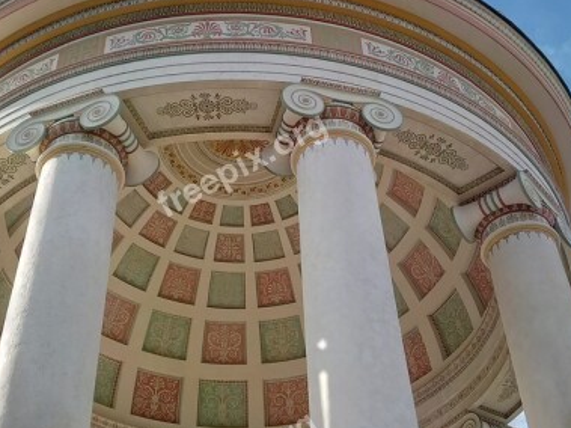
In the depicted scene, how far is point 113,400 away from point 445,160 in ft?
44.0

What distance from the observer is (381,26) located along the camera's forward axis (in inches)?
727

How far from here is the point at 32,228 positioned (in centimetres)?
1420

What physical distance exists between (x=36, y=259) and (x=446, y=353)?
572 inches

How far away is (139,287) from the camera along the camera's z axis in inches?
1066

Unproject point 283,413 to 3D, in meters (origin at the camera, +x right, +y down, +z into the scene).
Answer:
(-0.05, 6.19, 27.60)

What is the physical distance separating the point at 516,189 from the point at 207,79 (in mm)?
6553

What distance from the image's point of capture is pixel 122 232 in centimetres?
2597

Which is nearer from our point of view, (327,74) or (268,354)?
(327,74)

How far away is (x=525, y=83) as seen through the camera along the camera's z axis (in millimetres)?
20375

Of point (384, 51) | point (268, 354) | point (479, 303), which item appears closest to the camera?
point (384, 51)

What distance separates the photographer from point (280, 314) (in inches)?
1109

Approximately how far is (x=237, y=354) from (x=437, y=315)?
22.3 feet

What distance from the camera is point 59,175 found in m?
14.9

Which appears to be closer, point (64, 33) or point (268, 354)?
point (64, 33)

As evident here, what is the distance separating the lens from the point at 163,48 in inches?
673

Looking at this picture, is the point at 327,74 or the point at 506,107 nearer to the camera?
the point at 327,74

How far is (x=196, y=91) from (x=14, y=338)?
608 centimetres

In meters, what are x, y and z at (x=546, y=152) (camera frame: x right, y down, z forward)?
(6.19, -1.45, 21.16)

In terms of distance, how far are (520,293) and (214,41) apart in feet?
24.6

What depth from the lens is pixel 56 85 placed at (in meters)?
17.2

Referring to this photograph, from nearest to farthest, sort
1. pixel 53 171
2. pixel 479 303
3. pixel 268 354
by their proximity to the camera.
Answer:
pixel 53 171, pixel 479 303, pixel 268 354

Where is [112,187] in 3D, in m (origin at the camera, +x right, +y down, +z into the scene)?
(-3.01, -0.46, 15.37)
